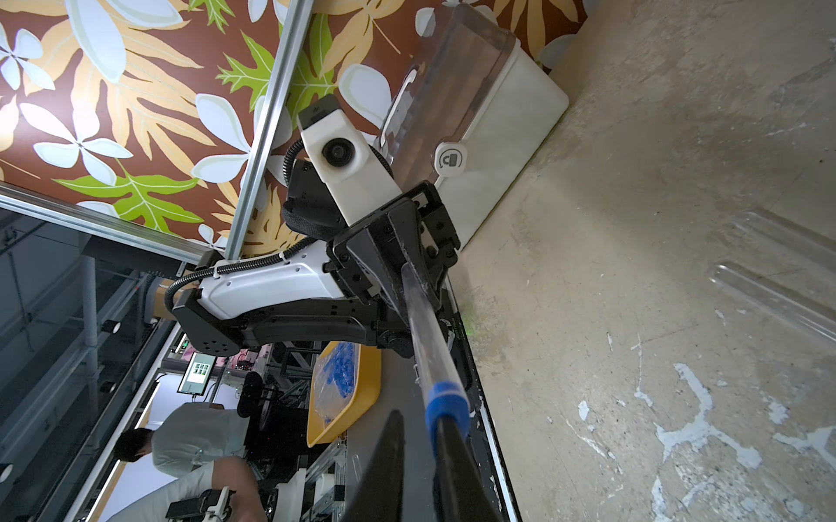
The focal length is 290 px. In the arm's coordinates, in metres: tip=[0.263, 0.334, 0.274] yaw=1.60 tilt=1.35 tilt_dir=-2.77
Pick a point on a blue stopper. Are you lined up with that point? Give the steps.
Blue stopper: pixel (446, 399)
Where the gripper would land if it went straight down: (735, 483)
Offset right in the picture ≈ 0.009 m (as if seen from straight overhead; perspective puts the point's pixel left of the landing spot)
Offset up in the picture ≈ 0.007 m
Picture right, in the arm's axes = (cos(yaw), sin(yaw)) = (cos(1.60), sin(1.60)) = (-0.029, 1.000)
Picture up, in the arm's axes = (-sin(yaw), cos(yaw)) = (-1.000, -0.029)
Move = offset right × picture right + offset up × picture up = 0.009 × (-0.029, 1.000) + 0.007 × (-1.000, -0.029) = (-0.007, 0.009) m
New position = tip + move = (0.263, 0.334) + (-0.007, 0.009) = (0.256, 0.343) m
Length of the move = √((-0.007)² + 0.009²) = 0.011 m
Lined up (within 0.02 m)? 0.011 < 0.02, so yes
